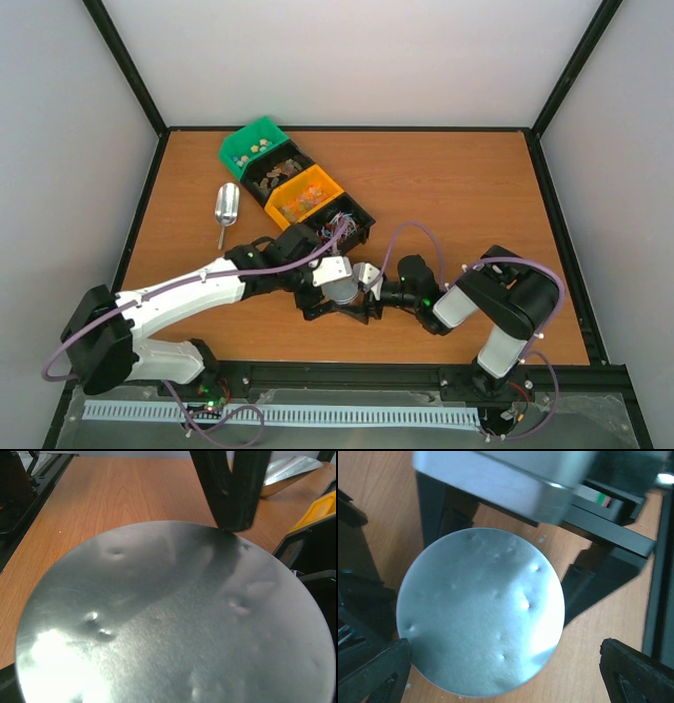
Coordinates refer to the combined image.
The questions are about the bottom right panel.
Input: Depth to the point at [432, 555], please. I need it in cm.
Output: about 10.6 cm
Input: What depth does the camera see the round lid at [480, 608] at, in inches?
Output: about 4.0 in
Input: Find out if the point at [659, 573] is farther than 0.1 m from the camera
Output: yes
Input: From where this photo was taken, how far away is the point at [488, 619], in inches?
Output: about 3.9 in
